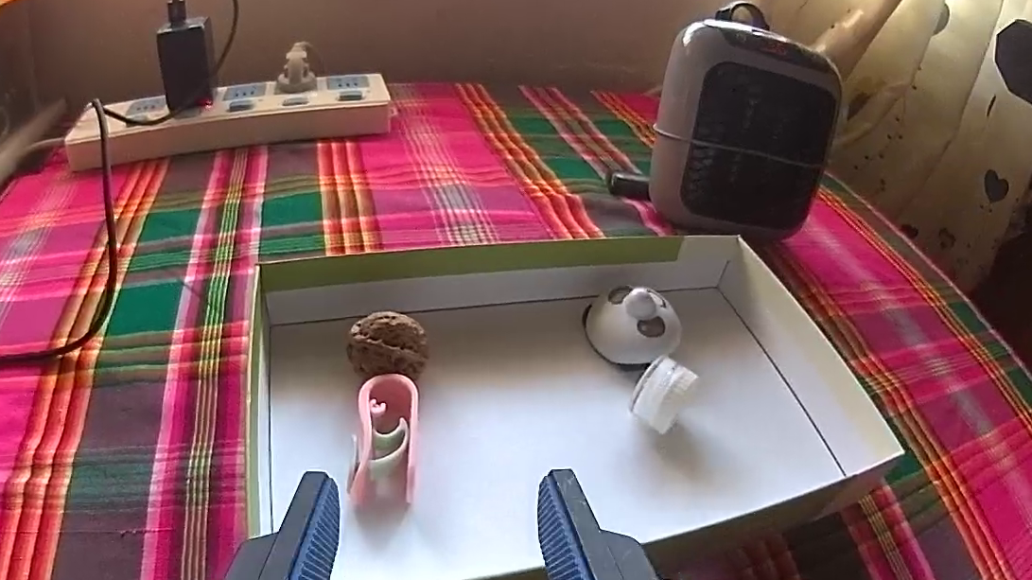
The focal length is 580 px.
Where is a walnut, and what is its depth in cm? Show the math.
Location: (387, 343)
Opposite edges: (346, 344), (427, 346)
Size in pixels = √((427 - 346)² + (346 - 344)²) = 81 px
Actual size ≈ 3.0 cm
Depth = focal length × actual size / size in pixels = 580 × 3.0 / 81 = 21.5 cm
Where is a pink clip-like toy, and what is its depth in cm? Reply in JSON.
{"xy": [385, 443], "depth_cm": 20.1}
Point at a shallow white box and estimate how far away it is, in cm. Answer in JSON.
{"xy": [796, 452], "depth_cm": 21.4}
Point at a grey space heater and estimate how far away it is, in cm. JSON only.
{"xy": [749, 135], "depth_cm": 28.8}
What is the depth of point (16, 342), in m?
0.24
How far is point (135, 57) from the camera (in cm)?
49.3
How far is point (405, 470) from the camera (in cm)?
20.1
